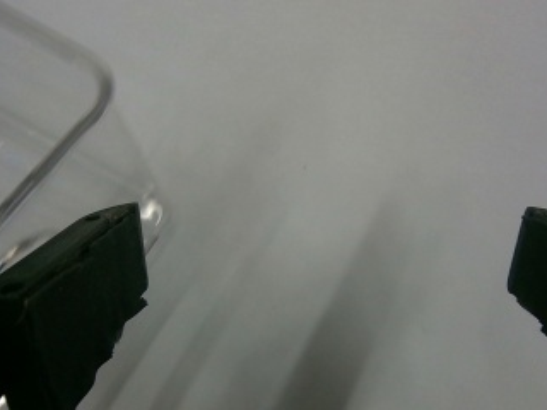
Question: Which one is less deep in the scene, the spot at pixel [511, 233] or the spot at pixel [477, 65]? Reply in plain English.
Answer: The nearer to the camera, of the spot at pixel [511, 233] and the spot at pixel [477, 65], is the spot at pixel [511, 233].

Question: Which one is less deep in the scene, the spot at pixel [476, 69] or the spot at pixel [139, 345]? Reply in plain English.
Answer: The nearer to the camera, of the spot at pixel [476, 69] and the spot at pixel [139, 345], is the spot at pixel [139, 345].

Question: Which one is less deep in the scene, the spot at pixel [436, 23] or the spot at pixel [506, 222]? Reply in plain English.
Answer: The nearer to the camera, of the spot at pixel [436, 23] and the spot at pixel [506, 222], is the spot at pixel [506, 222].

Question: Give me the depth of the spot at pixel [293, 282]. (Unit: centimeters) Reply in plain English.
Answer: The distance from the camera to the spot at pixel [293, 282] comes out to 14.5 cm.

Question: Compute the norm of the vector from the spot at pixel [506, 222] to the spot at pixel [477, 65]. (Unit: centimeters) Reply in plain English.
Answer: Between the spot at pixel [506, 222] and the spot at pixel [477, 65], the distance is 8.9 cm.

